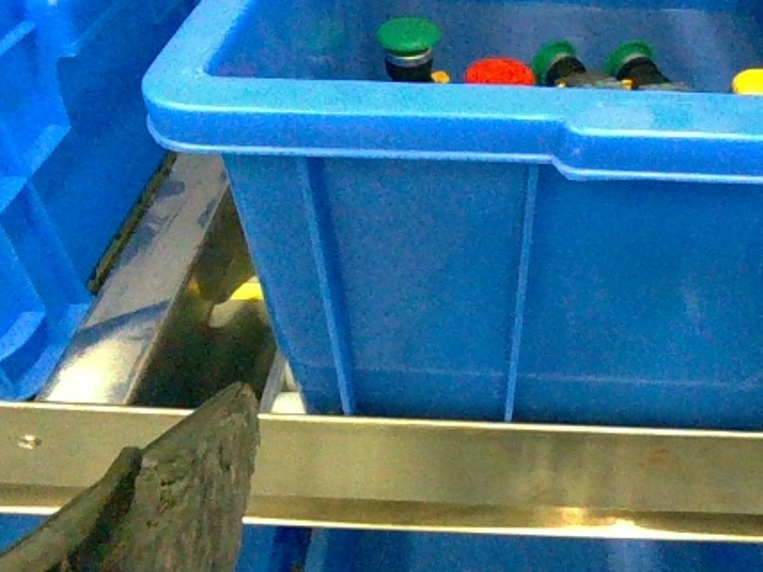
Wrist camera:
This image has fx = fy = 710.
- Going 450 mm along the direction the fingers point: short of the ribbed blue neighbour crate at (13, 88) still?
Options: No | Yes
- No
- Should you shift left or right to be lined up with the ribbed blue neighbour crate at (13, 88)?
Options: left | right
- left
